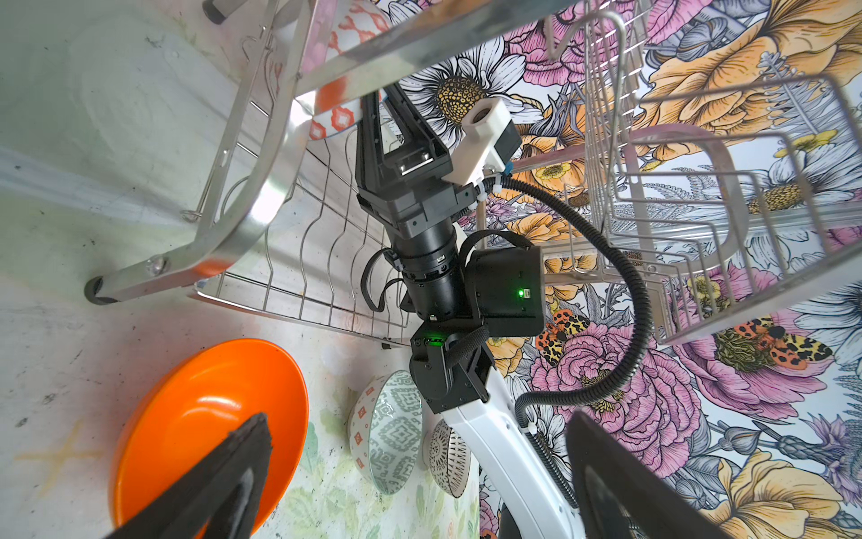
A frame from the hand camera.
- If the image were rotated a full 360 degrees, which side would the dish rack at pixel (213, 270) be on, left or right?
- Left.
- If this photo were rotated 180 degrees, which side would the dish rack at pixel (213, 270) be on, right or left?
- Right.
